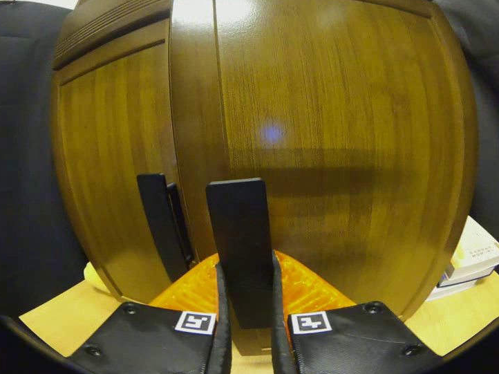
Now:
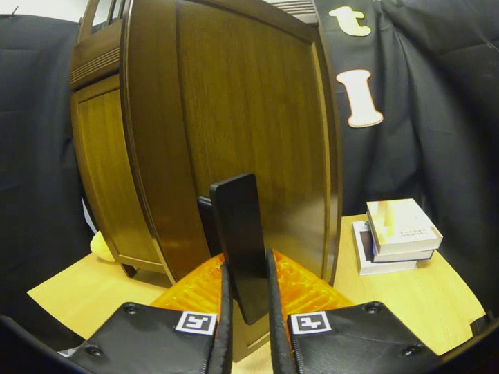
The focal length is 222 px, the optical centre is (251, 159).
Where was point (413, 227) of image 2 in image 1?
[479, 246]
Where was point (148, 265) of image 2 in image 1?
hidden
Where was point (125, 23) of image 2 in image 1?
moved
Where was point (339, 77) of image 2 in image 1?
hidden
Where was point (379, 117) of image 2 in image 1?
hidden
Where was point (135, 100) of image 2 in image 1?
moved
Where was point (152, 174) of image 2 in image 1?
moved
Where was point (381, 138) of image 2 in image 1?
hidden
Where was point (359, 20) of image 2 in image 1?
hidden
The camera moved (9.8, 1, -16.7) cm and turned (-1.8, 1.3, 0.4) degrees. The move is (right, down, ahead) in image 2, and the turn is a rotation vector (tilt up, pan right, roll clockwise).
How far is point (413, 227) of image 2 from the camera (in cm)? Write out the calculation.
Same point in image 1: (479, 246)
Lens distortion: too large to triangulate
Depth ≈ 44.4 cm
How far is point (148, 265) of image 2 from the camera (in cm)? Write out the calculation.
Same point in image 1: hidden, so can't triangulate
Depth ≈ 44.8 cm
